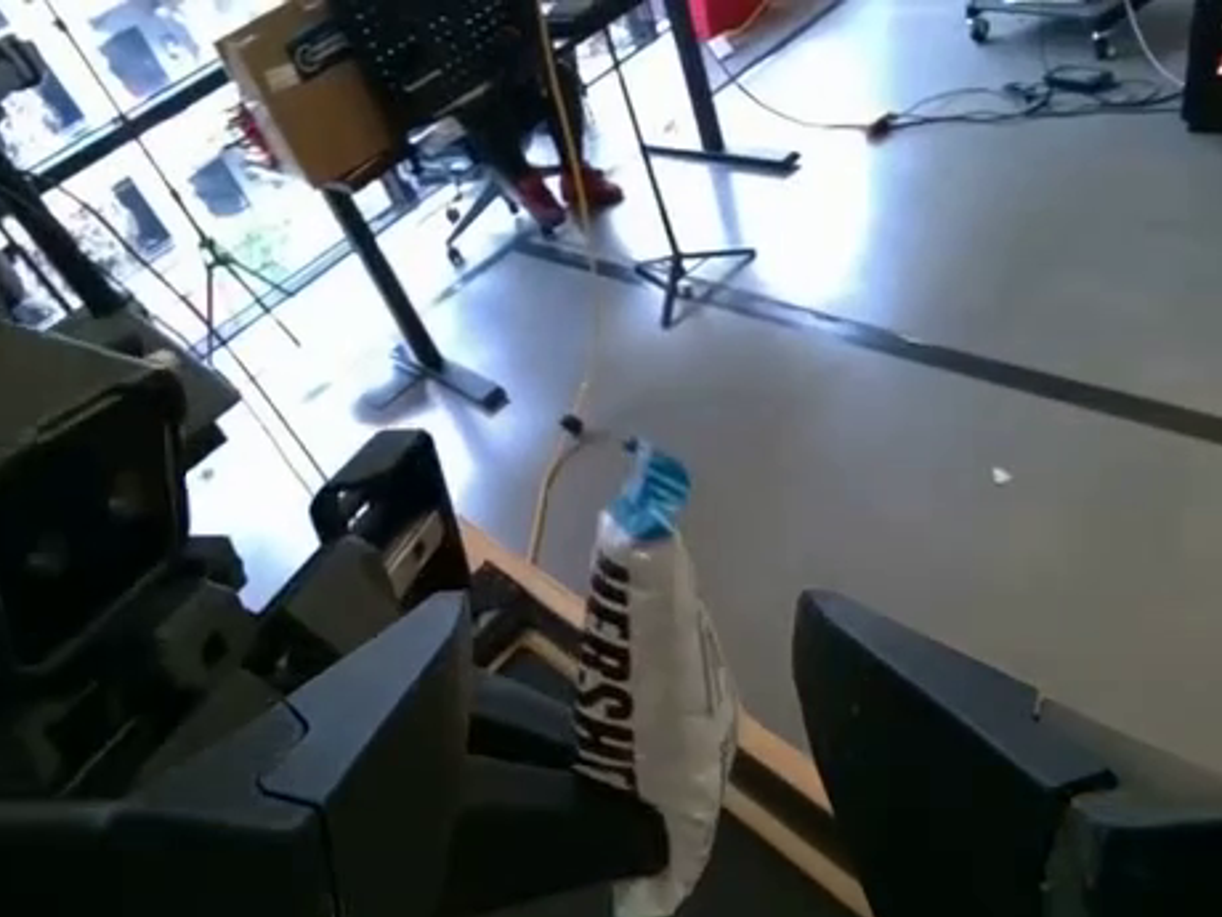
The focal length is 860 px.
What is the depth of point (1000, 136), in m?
2.685
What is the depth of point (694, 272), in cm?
274.1
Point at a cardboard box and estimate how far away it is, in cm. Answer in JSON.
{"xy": [290, 65], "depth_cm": 196.8}
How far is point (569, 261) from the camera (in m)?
3.086
